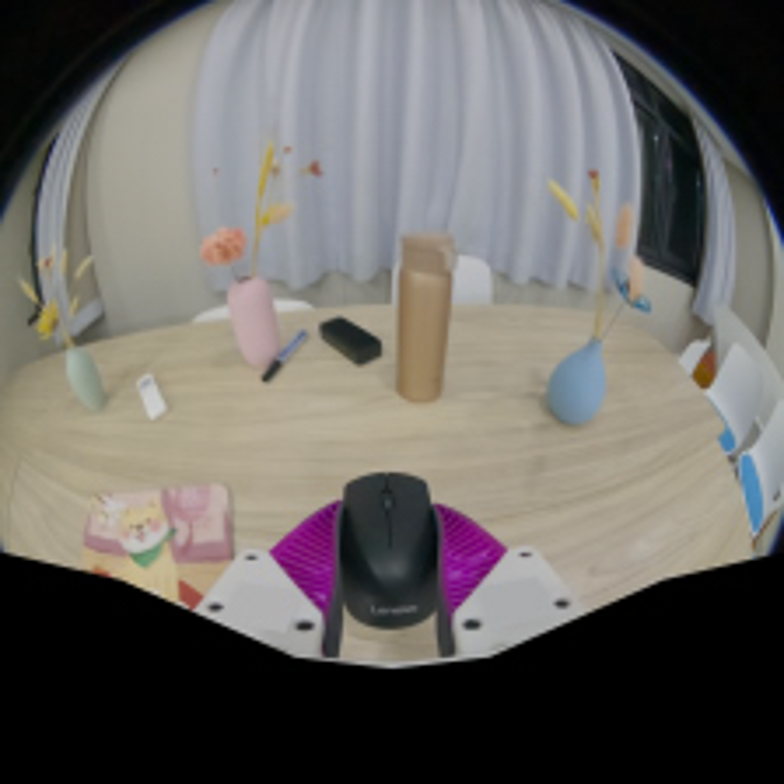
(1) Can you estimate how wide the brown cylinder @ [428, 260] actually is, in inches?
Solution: 2.1 in
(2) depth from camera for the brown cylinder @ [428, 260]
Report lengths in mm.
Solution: 297 mm
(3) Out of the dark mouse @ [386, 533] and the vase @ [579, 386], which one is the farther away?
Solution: the vase
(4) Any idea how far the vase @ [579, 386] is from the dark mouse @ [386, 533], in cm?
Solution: 33.0 cm
